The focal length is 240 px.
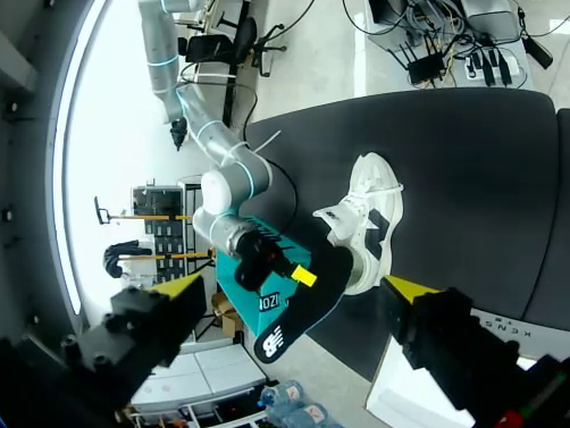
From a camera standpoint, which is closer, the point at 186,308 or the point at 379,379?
the point at 186,308

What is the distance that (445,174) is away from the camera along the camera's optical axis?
0.353 metres

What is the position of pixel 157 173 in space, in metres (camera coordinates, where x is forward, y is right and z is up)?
(2.898, -1.746, 0.529)

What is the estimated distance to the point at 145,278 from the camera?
303.4 cm

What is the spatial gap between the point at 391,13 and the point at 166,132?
2.989m

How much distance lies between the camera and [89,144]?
2.292 m

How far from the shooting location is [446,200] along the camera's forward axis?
35.6 centimetres

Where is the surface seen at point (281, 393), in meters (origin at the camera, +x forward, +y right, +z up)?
(1.913, -0.047, -1.820)

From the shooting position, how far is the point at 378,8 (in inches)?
30.00

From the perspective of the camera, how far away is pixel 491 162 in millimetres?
276

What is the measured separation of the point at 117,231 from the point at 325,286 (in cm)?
335.2

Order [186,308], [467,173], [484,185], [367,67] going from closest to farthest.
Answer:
1. [186,308]
2. [484,185]
3. [467,173]
4. [367,67]

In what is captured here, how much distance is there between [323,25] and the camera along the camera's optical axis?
61.45 inches

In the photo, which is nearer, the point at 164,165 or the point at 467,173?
the point at 467,173

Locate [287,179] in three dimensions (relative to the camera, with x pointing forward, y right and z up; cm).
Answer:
(77.6, 0.9, 11.1)

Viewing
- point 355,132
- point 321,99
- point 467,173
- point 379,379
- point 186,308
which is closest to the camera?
point 186,308

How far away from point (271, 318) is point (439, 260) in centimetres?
48.9

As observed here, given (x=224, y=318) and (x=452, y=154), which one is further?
(x=224, y=318)

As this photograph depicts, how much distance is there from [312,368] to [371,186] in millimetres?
2147

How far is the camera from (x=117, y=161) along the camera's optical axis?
257.0 centimetres

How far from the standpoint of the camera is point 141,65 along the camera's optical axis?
236.9 centimetres

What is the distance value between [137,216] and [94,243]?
1.173m

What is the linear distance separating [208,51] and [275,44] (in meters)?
0.760
